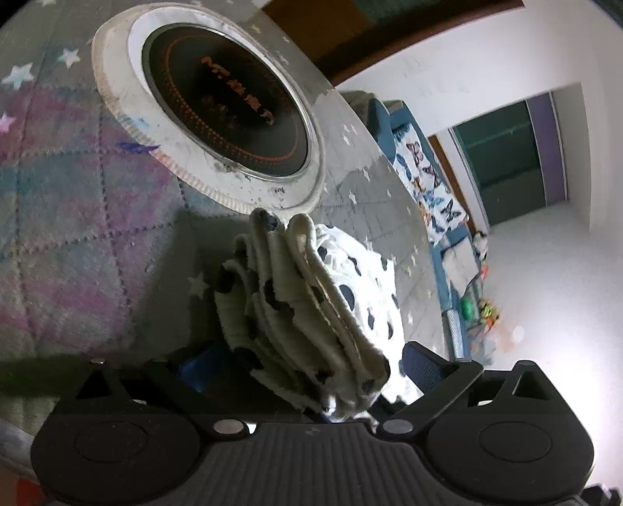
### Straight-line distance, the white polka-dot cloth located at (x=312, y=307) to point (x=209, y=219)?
10.5 cm

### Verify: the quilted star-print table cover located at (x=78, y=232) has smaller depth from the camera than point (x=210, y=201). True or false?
true

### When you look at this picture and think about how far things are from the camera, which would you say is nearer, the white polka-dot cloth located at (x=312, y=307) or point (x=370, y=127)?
the white polka-dot cloth located at (x=312, y=307)

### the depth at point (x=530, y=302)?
259.0 cm

